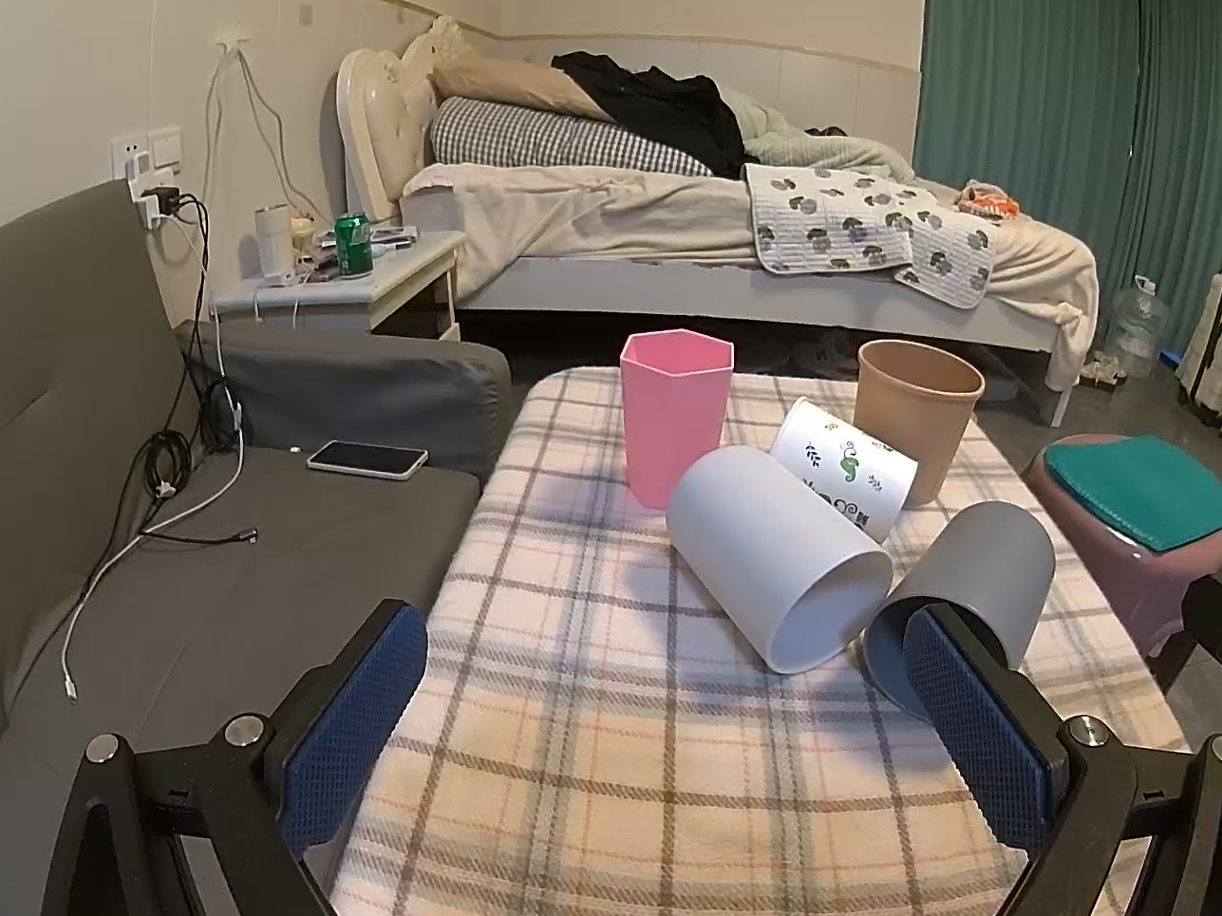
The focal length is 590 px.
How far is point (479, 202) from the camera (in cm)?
130.0
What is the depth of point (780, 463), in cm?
28.7
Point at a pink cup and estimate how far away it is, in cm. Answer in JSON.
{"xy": [674, 424], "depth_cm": 32.1}
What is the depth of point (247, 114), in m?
0.814
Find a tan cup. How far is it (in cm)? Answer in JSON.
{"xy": [918, 399], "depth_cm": 32.6}
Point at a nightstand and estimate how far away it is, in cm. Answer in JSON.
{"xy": [342, 286], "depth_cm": 86.5}
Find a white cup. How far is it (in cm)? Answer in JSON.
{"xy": [769, 551], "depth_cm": 23.4}
